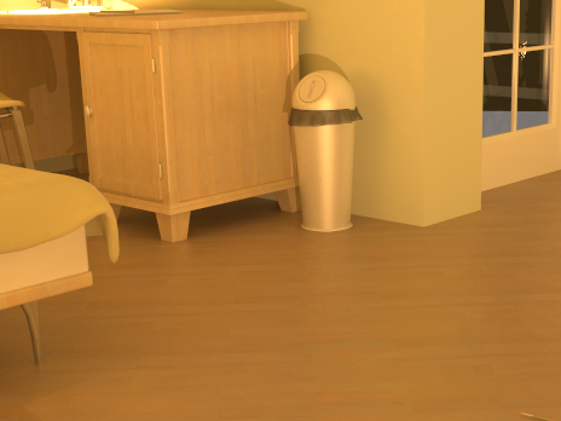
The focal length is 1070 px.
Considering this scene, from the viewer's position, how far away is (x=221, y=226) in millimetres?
3789

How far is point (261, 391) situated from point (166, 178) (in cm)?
140

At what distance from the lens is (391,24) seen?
3641mm

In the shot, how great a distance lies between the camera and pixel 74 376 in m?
2.40

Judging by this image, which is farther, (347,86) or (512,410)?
(347,86)

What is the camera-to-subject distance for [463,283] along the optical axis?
3004mm

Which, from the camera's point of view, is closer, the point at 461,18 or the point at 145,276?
the point at 145,276

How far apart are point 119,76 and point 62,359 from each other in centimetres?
137

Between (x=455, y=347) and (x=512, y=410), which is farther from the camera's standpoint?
(x=455, y=347)

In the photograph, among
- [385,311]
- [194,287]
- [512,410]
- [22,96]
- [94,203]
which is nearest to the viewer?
[512,410]

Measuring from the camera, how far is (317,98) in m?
3.56

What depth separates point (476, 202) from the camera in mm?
3895

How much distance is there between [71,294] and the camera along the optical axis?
304 centimetres

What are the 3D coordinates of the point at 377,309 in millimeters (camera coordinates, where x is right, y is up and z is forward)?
(256, -259, 2802)

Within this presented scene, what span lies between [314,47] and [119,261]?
112cm

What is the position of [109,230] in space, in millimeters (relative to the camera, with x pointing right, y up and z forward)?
(-378, -45, 2396)

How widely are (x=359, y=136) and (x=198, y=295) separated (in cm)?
111

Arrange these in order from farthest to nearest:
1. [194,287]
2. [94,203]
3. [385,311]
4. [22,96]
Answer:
[22,96]
[194,287]
[385,311]
[94,203]

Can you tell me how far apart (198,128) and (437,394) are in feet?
5.48

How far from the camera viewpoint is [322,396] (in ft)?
7.33

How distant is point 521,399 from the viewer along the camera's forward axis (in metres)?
2.17

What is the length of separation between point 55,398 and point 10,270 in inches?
11.6

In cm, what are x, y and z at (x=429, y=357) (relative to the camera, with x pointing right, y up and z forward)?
(34, -34, 243)
